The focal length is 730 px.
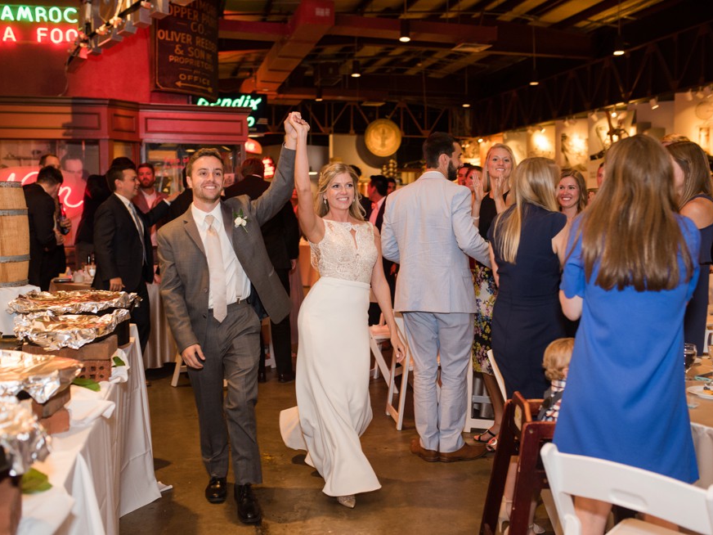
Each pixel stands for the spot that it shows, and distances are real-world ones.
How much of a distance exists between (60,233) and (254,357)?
11.2 feet

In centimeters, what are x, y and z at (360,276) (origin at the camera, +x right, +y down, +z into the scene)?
(2, 4, 373)

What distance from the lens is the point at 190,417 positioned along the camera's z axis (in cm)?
523

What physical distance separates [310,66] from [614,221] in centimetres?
1598

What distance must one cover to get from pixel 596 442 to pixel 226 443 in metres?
2.00

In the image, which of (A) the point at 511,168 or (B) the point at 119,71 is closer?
(A) the point at 511,168

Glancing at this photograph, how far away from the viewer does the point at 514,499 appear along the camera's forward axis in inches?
95.4

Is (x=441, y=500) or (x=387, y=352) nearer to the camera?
(x=441, y=500)

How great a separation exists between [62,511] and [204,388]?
2026mm

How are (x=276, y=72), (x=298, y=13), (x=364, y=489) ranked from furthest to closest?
(x=276, y=72) → (x=298, y=13) → (x=364, y=489)

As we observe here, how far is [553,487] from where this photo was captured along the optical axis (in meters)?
1.88

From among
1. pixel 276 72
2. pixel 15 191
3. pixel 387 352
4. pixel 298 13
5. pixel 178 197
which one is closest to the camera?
pixel 15 191

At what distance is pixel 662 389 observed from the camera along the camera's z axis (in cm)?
219

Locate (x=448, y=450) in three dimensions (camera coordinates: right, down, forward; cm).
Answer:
(54, 108, 433)

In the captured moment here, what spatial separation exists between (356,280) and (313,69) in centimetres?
1448

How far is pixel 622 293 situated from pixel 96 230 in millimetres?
4105

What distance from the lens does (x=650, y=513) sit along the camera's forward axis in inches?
66.4

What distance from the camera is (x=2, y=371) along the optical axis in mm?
1865

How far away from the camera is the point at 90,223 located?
617cm

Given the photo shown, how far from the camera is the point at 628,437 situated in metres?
2.21

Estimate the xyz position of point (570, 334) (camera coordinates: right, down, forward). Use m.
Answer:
(1.18, 0.37, 4.02)

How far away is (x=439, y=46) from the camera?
12256 millimetres

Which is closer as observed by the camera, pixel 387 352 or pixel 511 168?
pixel 511 168
